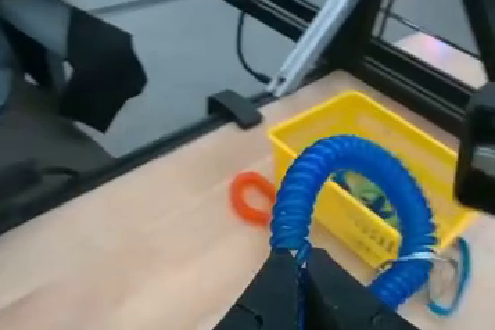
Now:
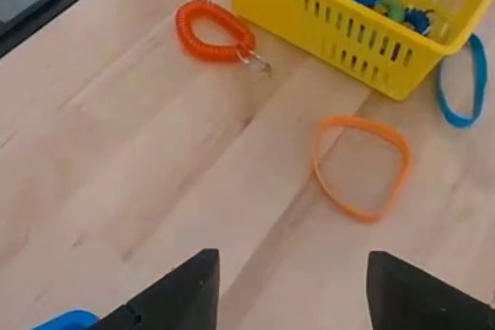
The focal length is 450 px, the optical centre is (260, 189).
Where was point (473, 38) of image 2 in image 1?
[462, 241]
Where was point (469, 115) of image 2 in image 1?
[448, 306]
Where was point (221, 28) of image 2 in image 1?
[264, 197]
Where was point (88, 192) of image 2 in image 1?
[136, 303]
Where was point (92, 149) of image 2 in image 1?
[147, 270]
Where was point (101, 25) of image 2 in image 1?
[177, 176]
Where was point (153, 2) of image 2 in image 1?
[218, 166]
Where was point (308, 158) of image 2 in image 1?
hidden
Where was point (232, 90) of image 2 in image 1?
[263, 247]
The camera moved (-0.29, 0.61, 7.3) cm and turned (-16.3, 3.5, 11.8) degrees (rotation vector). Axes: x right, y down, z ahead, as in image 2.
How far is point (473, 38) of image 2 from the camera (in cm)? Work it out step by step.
In image 1: (462, 241)
Lens distortion: small
Corrected for the turn = (462, 241) rotated by (16.3, -3.5, -11.8) degrees = (427, 73)
Shift in x = 427 − 473 = -46 px
Pixels from centre = 427 − 260 = 167 px
Depth = (focal length × move right − pixels from centre × move ahead) ÷ shift = (450 × (-0.29) − 167 × 7.3) ÷ (-46) = (-130.5 − 1219.1) ÷ (-46) = -1349.6 ÷ (-46) = 29.3 cm
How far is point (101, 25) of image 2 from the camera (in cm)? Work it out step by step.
In image 1: (177, 176)
Lens distortion: small
Corrected for the turn = (177, 176) rotated by (16.3, -3.5, -11.8) degrees = (129, 65)
Shift in y = 65 − 25 = 40 px
Pixels from centre = 65 − 189 = -124 px
Depth = (focal length × move down − pixels from centre × move ahead) ÷ shift = (450 × 0.61 − (-124) × 7.3) ÷ 40 = (274.5 − (-905.2)) ÷ 40 = 1179.7 ÷ 40 = 29.5 cm
